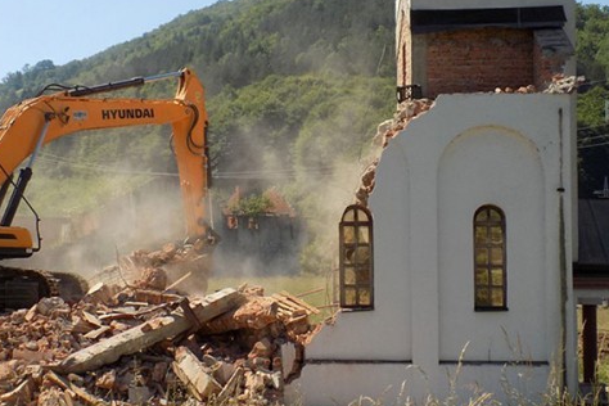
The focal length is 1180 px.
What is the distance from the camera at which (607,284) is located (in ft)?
57.0

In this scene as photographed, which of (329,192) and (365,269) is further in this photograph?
(329,192)

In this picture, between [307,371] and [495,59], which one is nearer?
[307,371]

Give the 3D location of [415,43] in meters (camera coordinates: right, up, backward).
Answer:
(1.76, 2.53, -18.84)

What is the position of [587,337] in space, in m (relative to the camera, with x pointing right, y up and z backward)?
(4.65, -2.21, -19.74)

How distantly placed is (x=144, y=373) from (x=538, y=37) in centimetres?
783

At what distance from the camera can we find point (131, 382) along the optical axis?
15852 mm

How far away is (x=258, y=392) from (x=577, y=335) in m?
4.49

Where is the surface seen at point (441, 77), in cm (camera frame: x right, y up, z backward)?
(219, 200, -1907)

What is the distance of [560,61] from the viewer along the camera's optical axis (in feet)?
58.3

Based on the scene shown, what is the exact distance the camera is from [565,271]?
16.4 meters

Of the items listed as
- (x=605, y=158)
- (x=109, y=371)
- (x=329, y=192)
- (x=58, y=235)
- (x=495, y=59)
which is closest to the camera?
(x=109, y=371)

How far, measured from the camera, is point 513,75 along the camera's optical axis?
19042mm

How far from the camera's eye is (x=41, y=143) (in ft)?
72.0

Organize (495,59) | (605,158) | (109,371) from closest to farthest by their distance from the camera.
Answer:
(109,371)
(495,59)
(605,158)

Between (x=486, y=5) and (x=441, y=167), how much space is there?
3.54 m

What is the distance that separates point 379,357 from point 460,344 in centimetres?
112

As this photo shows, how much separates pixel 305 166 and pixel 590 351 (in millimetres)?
59207

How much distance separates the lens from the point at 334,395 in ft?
52.7

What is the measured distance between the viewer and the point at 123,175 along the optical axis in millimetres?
77820

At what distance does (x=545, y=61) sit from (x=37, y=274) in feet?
31.0

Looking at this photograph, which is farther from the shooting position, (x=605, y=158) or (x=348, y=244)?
(x=605, y=158)

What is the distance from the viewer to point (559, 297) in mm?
16334
